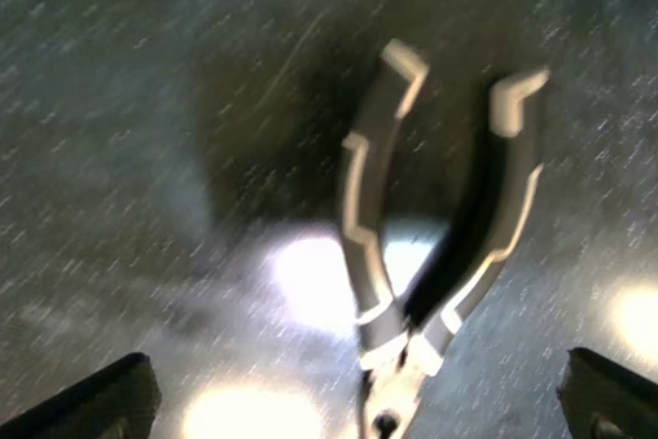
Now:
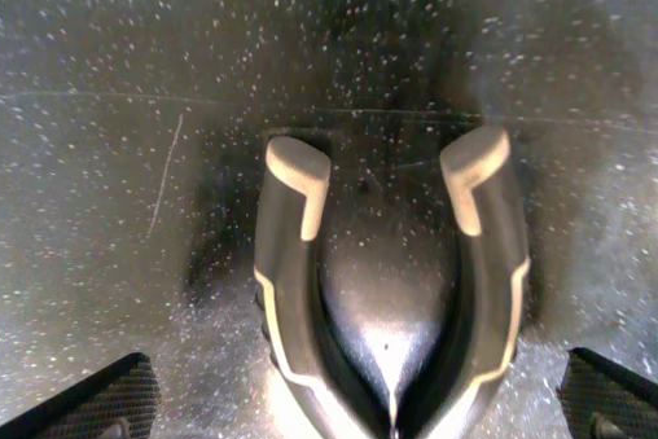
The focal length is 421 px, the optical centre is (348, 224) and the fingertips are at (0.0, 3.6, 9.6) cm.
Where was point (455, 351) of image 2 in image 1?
[473, 239]
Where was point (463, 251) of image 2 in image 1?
[493, 163]
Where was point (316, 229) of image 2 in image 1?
[407, 112]
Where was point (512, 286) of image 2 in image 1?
[529, 182]
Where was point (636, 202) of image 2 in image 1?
[606, 155]
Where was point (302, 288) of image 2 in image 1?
[388, 155]
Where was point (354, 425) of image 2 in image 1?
[385, 292]
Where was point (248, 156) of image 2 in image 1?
[358, 57]
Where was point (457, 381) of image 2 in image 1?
[475, 258]
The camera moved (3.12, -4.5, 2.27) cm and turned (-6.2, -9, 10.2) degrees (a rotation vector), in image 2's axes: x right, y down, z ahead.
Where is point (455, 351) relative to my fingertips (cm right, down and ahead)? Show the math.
Same point in image 1: (473, 239)
Lens distortion: small
Without the rotation = (473, 239) rotated by (6.2, 9, -10.2) degrees = (546, 163)
Shift in y = 163 - 351 = -188 px
Pixels from centre = 163 - 224 = -61 px
Depth = (focal length × move down - pixels from centre × move ahead) / shift = (421 × (-4.5) - (-61) × 2.27) / (-188) = (-1894.5 - (-138.47)) / (-188) = -1756.03 / (-188) = 9.3 cm
Right of the camera = (x - centre x) × depth / focal length = (455 - 348) × 9.3 / 421 = 2.4 cm
Down from the camera = (y - centre y) × depth / focal length = (351 - 224) × 9.3 / 421 = 2.8 cm
From the fingertips = (right, down, depth) - fingertips = (2.4, 2.8, 9.3) - (0.0, 3.6, 9.6) = (2.4, -0.8, -0.3) cm
Is that point where the fingertips would close? maybe
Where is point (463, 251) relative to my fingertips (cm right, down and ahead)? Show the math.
Same point in image 1: (493, 163)
Lens distortion: small
Without the rotation = (493, 163) rotated by (6.2, 9, -10.2) degrees = (558, 76)
Shift in y = 76 - 251 = -175 px
Pixels from centre = 76 - 224 = -148 px
Depth = (focal length × move down - pixels from centre × move ahead) / shift = (421 × (-4.5) - (-148) × 2.27) / (-175) = (-1894.5 - (-335.96)) / (-175) = -1558.54 / (-175) = 8.9 cm
Right of the camera = (x - centre x) × depth / focal length = (463 - 348) × 8.9 / 421 = 2.4 cm
Down from the camera = (y - centre y) × depth / focal length = (251 - 224) × 8.9 / 421 = 0.6 cm
From the fingertips = (right, down, depth) - fingertips = (2.4, 0.6, 8.9) - (0.0, 3.6, 9.6) = (2.4, -3.0, -0.7) cm
Is that point where the fingertips would close? no
